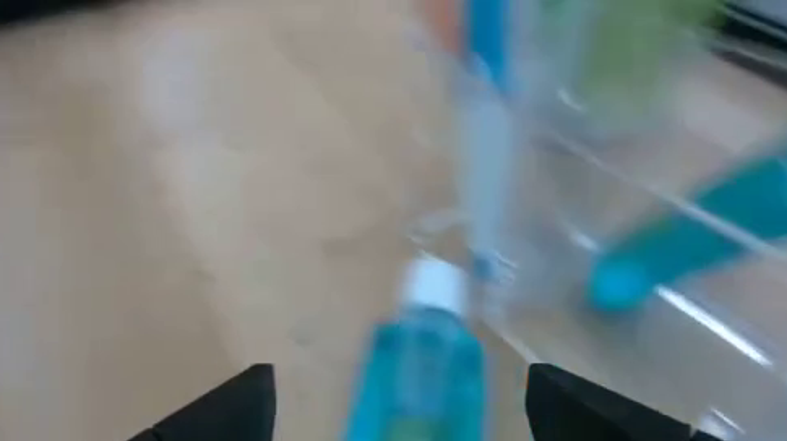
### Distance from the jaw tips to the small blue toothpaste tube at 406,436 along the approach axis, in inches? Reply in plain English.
Still 0.8 inches.

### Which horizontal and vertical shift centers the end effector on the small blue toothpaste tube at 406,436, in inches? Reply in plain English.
0.2 inches to the right and 1.1 inches down, then it's aligned.

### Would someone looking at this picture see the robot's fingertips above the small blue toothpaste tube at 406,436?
Yes.

